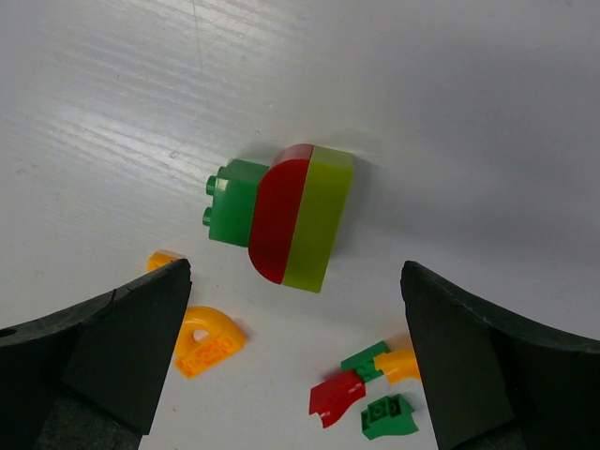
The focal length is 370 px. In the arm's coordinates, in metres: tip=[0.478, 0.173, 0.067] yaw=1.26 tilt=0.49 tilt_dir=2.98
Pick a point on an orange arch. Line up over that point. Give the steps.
Orange arch: at (206, 342)
Where the gripper would land: (299, 246)
Offset right in the picture ~ -0.062 m
Offset up in the picture ~ -0.082 m
Picture right, in the arm's axes = (cos(yaw), sin(yaw)) = (cos(1.26), sin(1.26)) = (0.306, 0.952)
Picture up, in the arm's axes = (-sin(yaw), cos(yaw)) = (-0.952, 0.306)
Move = offset right * picture right + offset up * picture up = -0.062 * (0.306, 0.952) + (-0.082) * (-0.952, 0.306) = (0.059, -0.084) m
Goal = tip + move = (0.478, 0.173) + (0.059, -0.084) = (0.537, 0.089) m
Length of the move = sqrt(0.059**2 + (-0.084)**2) = 0.103 m
Lined up before the move (within 0.02 m)? 0.103 >= 0.02, so no
